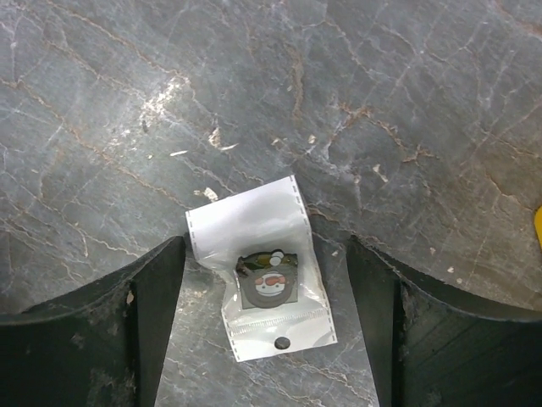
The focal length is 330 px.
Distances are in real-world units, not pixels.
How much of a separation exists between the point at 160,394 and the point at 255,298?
0.078 m

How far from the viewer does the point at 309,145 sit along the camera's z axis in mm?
144

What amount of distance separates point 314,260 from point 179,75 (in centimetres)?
9.9

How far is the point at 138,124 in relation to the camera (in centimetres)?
14.4

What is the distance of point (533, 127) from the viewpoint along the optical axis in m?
0.141

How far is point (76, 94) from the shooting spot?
14.2 centimetres

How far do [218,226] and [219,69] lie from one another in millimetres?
68

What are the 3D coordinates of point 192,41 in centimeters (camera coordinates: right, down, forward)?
(-3.2, -6.8, 13.7)

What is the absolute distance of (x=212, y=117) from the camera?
5.63 inches

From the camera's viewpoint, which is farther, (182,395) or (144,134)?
(182,395)

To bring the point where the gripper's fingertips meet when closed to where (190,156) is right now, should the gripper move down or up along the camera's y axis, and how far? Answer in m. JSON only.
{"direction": "up", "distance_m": 0.039}

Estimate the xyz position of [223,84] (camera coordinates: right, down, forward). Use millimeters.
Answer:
(-20, -51, 140)

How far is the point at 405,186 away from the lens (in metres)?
0.147

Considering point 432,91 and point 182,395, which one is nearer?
point 432,91

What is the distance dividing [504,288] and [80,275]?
203 millimetres

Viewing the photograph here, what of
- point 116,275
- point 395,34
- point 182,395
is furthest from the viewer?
point 182,395

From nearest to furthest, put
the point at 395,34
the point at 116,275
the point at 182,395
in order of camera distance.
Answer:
the point at 116,275 < the point at 395,34 < the point at 182,395

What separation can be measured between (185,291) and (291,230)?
2.40 inches

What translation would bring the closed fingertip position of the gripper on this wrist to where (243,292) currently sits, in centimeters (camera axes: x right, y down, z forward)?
(-1.0, 2.2, 0.1)

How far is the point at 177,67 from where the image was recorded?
0.139 meters

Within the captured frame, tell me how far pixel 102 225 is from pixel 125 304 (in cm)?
7.8

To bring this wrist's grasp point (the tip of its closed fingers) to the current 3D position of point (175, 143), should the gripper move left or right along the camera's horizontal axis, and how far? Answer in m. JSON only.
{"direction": "left", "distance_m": 0.039}

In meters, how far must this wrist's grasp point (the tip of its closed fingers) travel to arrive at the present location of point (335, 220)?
0.034

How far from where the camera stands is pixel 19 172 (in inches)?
5.87

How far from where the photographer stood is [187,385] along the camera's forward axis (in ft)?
0.556

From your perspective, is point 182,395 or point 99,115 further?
point 182,395

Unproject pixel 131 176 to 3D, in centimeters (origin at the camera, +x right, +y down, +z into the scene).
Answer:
(-6.2, -1.2, 14.9)
